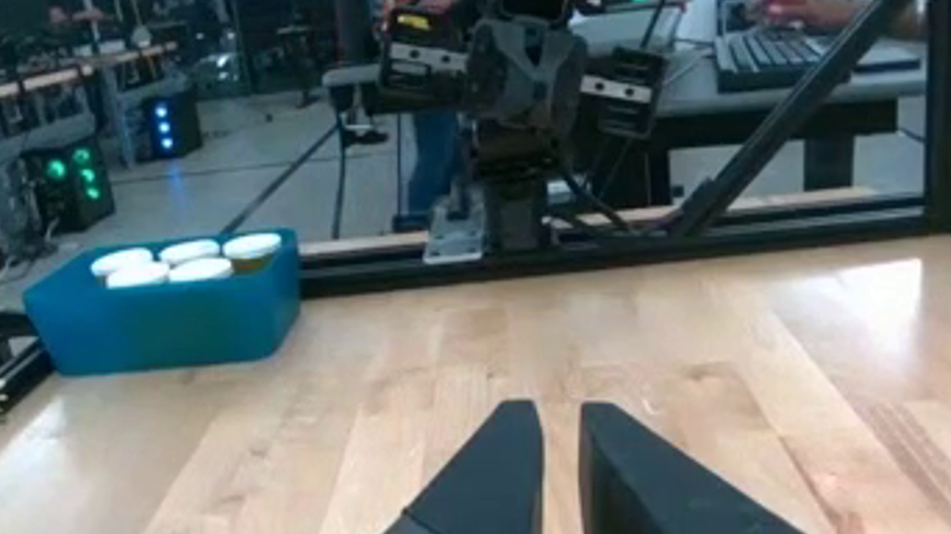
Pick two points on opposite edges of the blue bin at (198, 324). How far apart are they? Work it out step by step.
Actual span: about 19.4 cm
Edge pixels: (28, 315), (299, 292)
Span in pixels = sqrt((299 - 28)^2 + (315 - 292)^2) = 272 px
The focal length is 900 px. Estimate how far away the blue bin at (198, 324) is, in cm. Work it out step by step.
Depth = focal length * actual span / span in pixels = 900 * 19.4 / 272 = 64.2 cm
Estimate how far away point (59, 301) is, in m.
0.641
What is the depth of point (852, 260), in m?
0.704
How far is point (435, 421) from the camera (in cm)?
53.4
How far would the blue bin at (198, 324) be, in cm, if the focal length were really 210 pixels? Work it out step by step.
Depth = focal length * actual span / span in pixels = 210 * 19.4 / 272 = 15.0 cm
